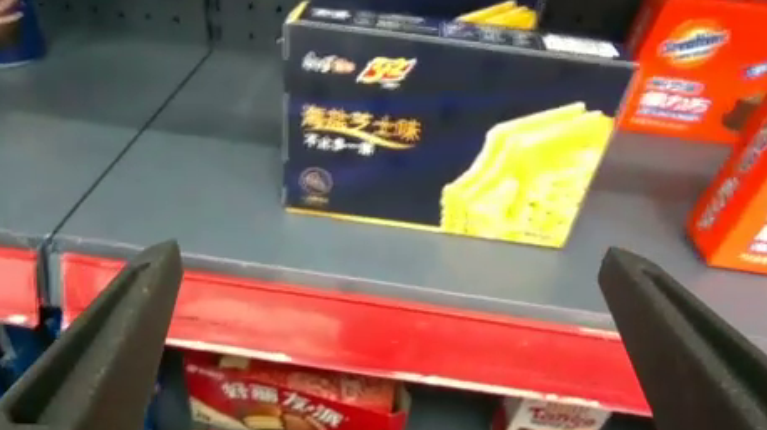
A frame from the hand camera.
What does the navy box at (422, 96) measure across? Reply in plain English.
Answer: The span of the navy box at (422, 96) from edge to edge is 4.4 inches.
